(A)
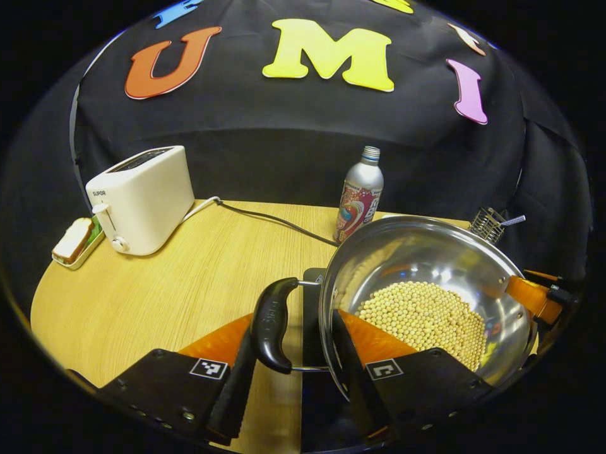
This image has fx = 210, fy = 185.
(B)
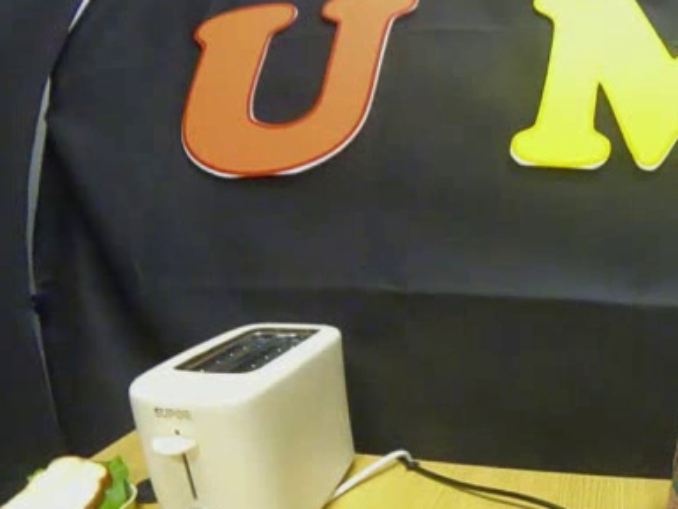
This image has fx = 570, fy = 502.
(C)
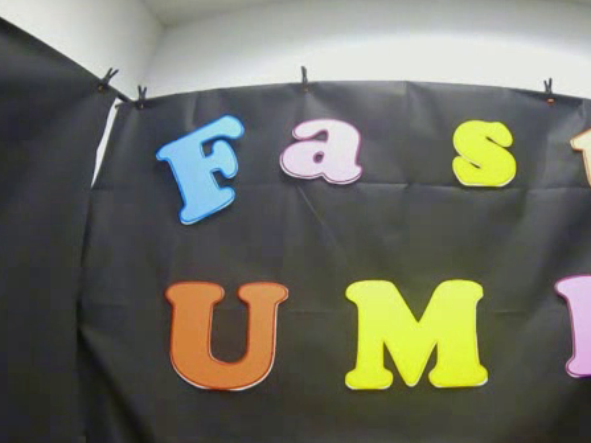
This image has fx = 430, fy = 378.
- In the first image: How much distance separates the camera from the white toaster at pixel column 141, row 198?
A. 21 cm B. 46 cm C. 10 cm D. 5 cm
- A
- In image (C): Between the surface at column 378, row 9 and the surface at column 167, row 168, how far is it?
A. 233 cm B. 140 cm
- B
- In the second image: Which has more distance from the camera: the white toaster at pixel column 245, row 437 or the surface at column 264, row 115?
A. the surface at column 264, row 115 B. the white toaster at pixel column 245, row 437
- A
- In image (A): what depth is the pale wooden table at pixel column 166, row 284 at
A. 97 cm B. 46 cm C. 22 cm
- C
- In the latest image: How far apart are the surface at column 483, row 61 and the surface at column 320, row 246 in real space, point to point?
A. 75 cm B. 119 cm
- B
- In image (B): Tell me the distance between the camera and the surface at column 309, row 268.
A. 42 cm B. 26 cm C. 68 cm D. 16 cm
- C
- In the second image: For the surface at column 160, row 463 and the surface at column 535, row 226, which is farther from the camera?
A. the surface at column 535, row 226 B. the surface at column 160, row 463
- A
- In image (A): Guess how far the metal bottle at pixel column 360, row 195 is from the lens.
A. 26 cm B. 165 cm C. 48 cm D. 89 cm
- A
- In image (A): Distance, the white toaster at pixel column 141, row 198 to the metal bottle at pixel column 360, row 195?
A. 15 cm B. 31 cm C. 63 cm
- B
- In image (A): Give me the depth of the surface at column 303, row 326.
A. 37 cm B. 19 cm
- B
